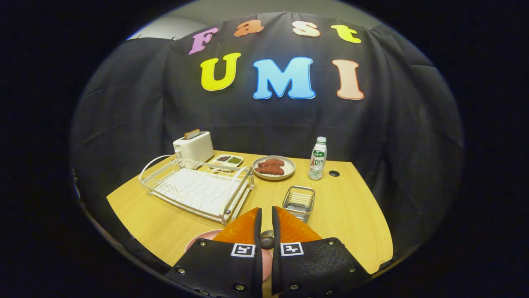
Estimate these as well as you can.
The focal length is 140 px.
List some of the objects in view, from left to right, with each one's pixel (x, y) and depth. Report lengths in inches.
- white toaster: [199, 148], 25.3 in
- yellow letter: [208, 82], 28.3 in
- white dish rack: [218, 193], 17.5 in
- white bowl: [289, 167], 25.5 in
- blue letter: [297, 70], 23.7 in
- white bottle: [318, 157], 19.9 in
- orange letter: [349, 89], 22.5 in

